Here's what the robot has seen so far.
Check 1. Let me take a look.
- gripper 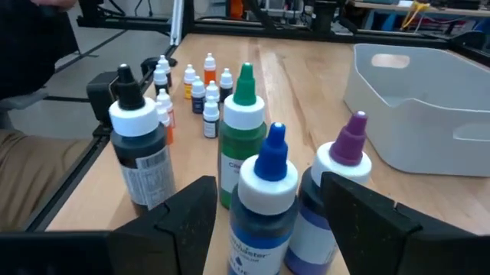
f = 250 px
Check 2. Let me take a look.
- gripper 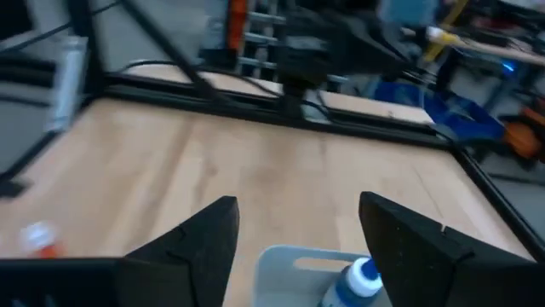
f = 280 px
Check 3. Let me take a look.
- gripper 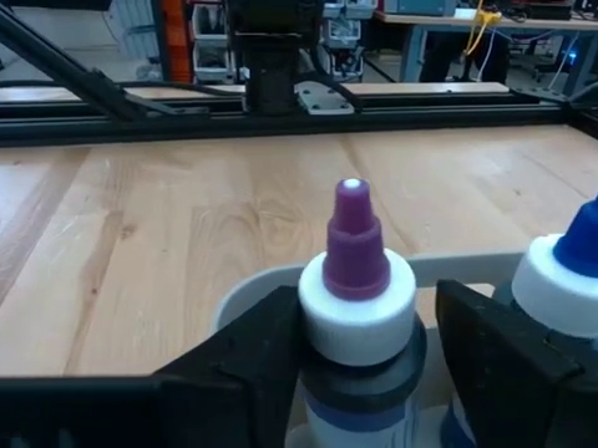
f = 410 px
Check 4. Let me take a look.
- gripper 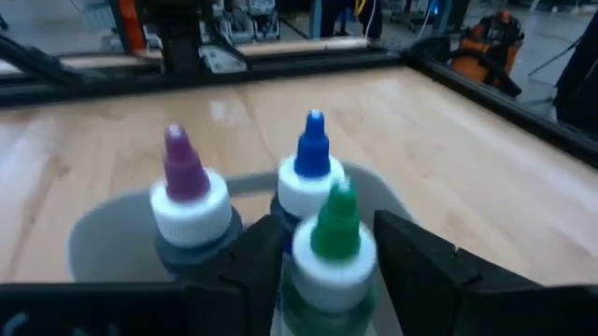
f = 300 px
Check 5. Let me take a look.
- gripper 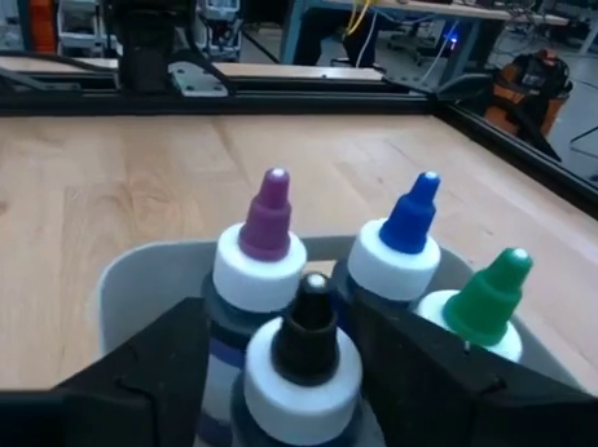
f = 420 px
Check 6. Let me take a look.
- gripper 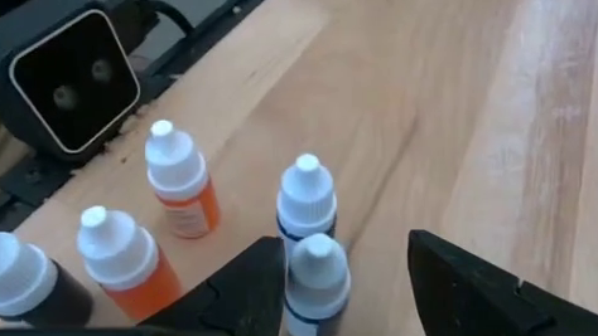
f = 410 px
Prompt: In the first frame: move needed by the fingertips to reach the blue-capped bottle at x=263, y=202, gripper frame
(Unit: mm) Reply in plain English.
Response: 3 millimeters to the left, 8 millimeters down and 5 millimeters back from the fingertips.

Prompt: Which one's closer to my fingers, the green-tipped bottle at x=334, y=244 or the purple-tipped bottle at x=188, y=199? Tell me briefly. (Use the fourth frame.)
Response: closer: the green-tipped bottle

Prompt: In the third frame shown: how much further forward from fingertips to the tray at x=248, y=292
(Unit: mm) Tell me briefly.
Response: 8 millimeters along the approach axis.

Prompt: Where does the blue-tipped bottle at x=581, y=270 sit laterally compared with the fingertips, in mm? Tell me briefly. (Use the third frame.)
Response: Should be 52 millimeters to the right.

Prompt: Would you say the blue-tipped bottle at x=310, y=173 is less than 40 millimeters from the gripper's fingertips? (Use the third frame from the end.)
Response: yes

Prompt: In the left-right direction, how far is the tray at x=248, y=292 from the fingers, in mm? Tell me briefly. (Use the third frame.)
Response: 35 millimeters to the left.

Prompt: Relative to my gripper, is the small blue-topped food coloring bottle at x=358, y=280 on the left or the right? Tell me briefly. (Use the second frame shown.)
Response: Right, that's it.

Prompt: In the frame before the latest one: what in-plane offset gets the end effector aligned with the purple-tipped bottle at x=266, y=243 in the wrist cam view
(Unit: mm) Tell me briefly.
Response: I'd say 4 millimeters to the left and 12 millimeters up.

